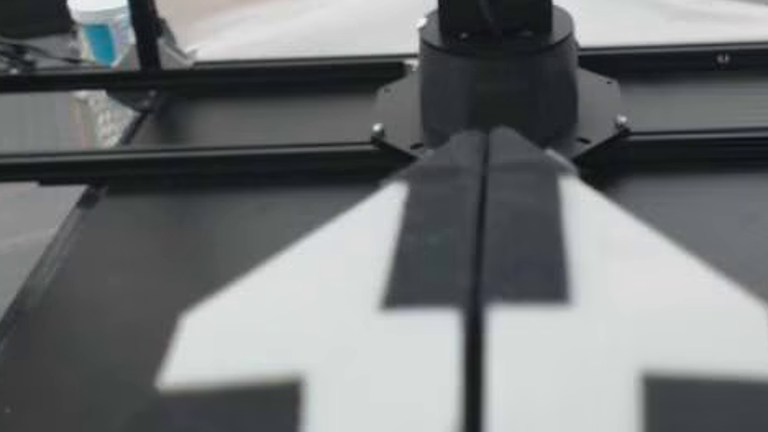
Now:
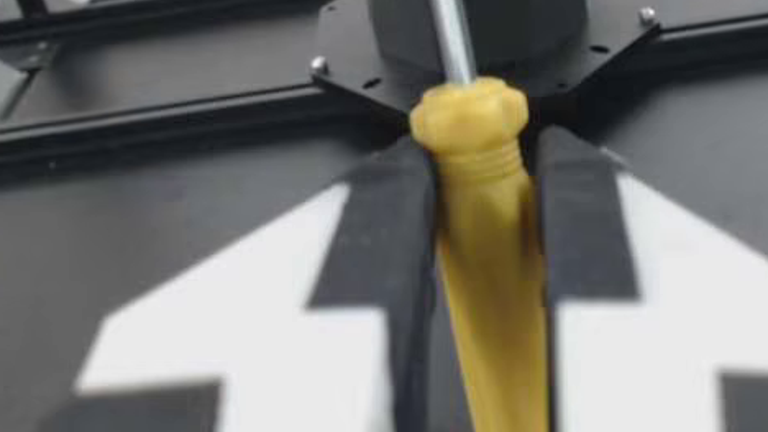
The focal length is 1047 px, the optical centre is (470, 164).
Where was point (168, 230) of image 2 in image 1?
[262, 231]
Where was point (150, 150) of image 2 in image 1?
[246, 177]
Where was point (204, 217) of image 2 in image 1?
[289, 225]
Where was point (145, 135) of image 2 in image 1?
[242, 166]
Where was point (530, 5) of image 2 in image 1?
[537, 103]
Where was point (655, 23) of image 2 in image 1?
[626, 127]
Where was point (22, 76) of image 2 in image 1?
[137, 115]
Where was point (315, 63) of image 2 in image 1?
[375, 127]
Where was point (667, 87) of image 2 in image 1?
[629, 174]
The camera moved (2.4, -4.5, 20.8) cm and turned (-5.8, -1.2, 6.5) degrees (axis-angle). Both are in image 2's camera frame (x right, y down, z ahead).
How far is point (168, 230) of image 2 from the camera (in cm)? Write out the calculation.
In image 1: (262, 231)
Lens distortion: small
Corrected for the turn = (262, 231) rotated by (5.8, 1.2, -6.5) degrees = (288, 147)
Disparity in x = 288 − 168 = 120 px
Pixels from centre = 288 − 470 = -182 px
Depth = (focal length × move right − pixels from centre × move ahead) ÷ disparity = (1047 × 2.4 − (-182) × 20.8) ÷ 120 = (2512.8 − (-3785.6)) ÷ 120 = 6298.4 ÷ 120 = 52.5 cm
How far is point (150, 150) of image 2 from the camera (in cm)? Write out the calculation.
In image 1: (246, 177)
Lens distortion: small
Corrected for the turn = (246, 177) rotated by (5.8, 1.2, -6.5) degrees = (265, 95)
Disparity in x = 265 − 150 = 115 px
Pixels from centre = 265 − 470 = -205 px
Depth = (focal length × move right − pixels from centre × move ahead) ÷ disparity = (1047 × 2.4 − (-205) × 20.8) ÷ 115 = (2512.8 − (-4264)) ÷ 115 = 6776.8 ÷ 115 = 58.9 cm
